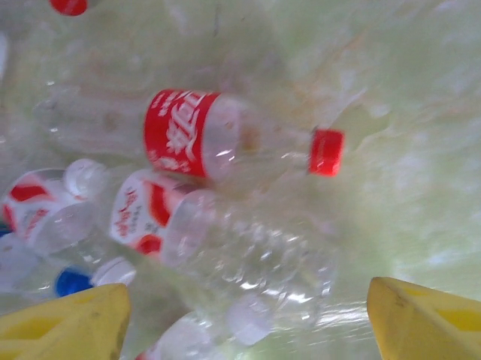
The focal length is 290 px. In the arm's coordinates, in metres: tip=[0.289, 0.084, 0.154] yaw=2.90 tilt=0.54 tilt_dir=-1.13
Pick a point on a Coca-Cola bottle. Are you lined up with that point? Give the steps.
Coca-Cola bottle: pixel (184, 135)
Spot straight below the gripper: (311, 222)
Error right in the picture ≈ -0.069 m
Error up in the picture ≈ 0.064 m
Picture right, in the arm's axes = (cos(yaw), sin(yaw)) = (cos(2.90), sin(2.90)) = (-0.971, 0.239)
Picture up, in the arm's axes = (-sin(yaw), cos(yaw)) = (-0.239, -0.971)
Move = error right × picture right + error up × picture up = -0.069 × (-0.971, 0.239) + 0.064 × (-0.239, -0.971) = (0.052, -0.079) m
Goal = tip + move = (0.289, 0.084) + (0.052, -0.079) = (0.341, 0.005) m
Length of the move = √(0.052² + (-0.079)²) = 0.095 m
Lined up (within 0.02 m)? 0.095 ≥ 0.02, so no
